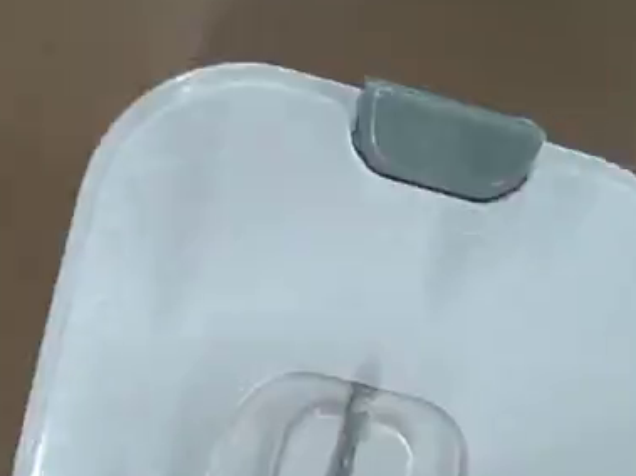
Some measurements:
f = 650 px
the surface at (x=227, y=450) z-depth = 23.6 cm
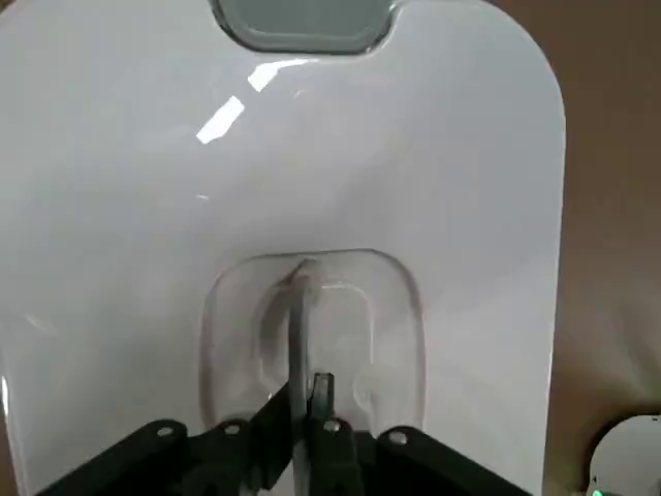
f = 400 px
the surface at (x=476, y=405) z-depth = 20.0 cm
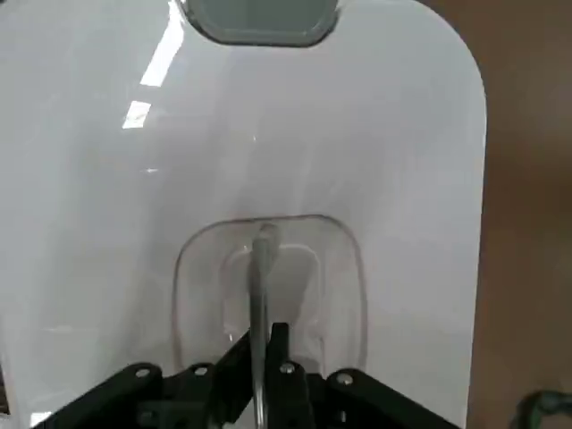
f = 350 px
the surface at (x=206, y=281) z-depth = 16.8 cm
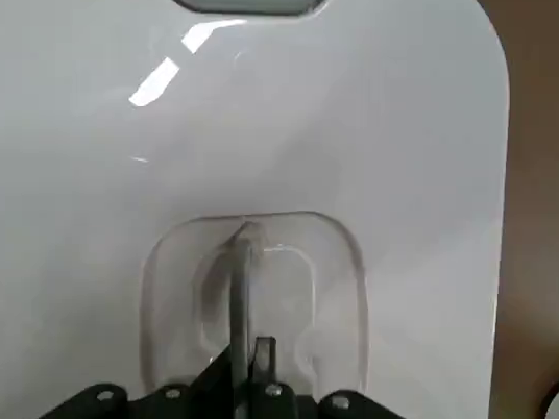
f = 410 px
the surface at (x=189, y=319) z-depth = 16.4 cm
